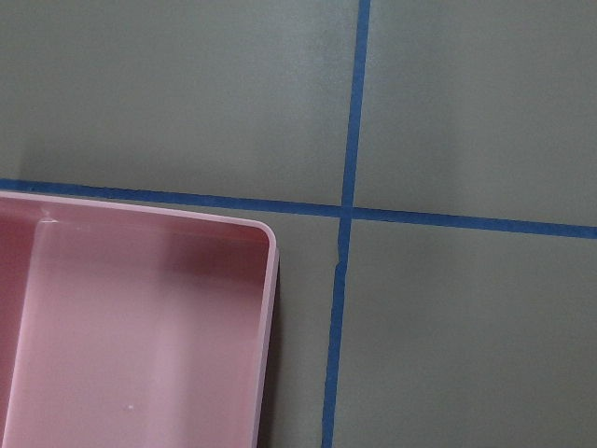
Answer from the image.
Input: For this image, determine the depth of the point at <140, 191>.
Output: The distance from the camera to the point at <140, 191> is 0.392 m.
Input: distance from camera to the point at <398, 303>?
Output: In this image, the depth of the point at <398, 303> is roughly 0.369 m.
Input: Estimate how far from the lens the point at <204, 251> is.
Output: In this image, the depth of the point at <204, 251> is roughly 0.382 m.
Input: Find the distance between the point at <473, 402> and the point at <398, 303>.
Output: As the crow flies, the point at <473, 402> to the point at <398, 303> is 0.101 m.
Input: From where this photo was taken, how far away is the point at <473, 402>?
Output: The camera's distance to the point at <473, 402> comes out to 0.359 m.
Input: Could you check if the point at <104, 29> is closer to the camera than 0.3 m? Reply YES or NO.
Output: NO
